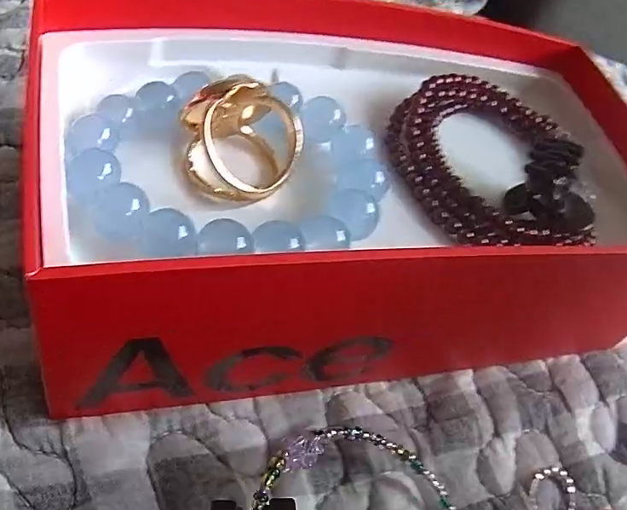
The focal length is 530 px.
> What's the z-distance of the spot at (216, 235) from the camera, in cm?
12.4
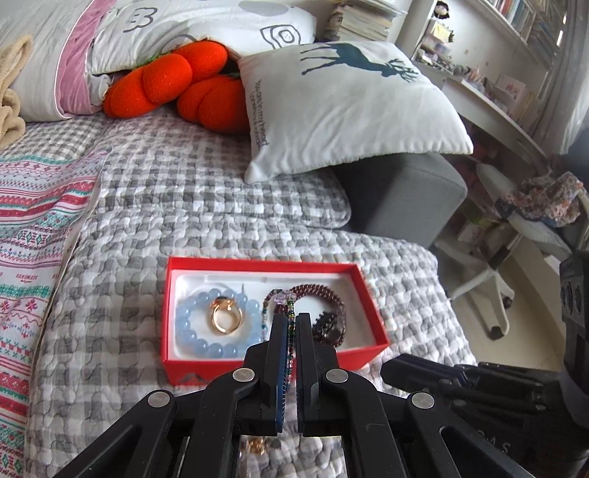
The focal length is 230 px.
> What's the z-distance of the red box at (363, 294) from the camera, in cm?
25.4
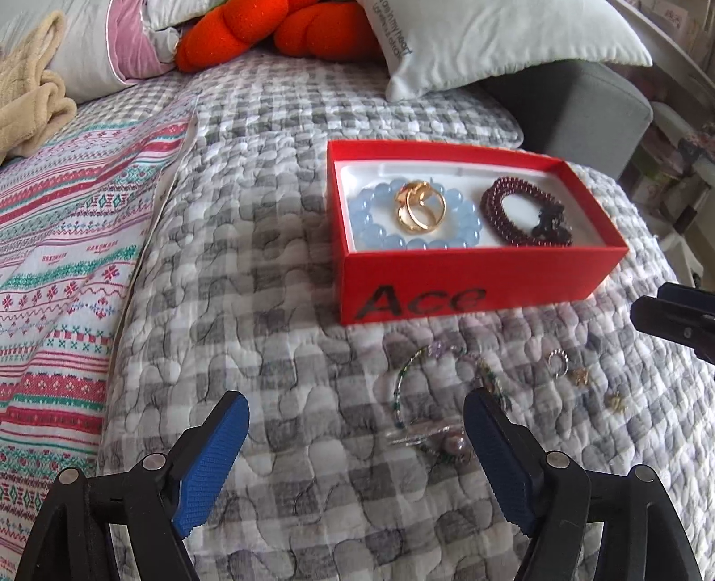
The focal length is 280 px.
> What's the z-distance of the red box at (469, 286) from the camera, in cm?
16.4
